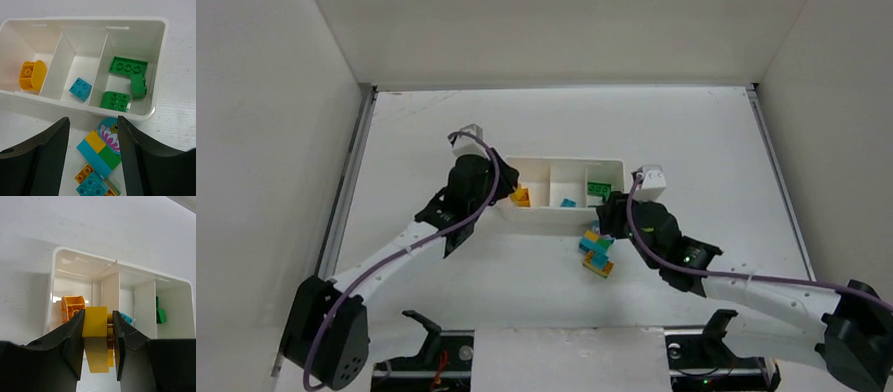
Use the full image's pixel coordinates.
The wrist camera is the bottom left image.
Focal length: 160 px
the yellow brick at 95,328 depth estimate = 123 millimetres
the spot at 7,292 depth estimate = 257 millimetres
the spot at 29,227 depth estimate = 290 millimetres
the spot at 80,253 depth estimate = 224 millimetres
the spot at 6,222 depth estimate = 275 millimetres
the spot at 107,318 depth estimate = 134 millimetres
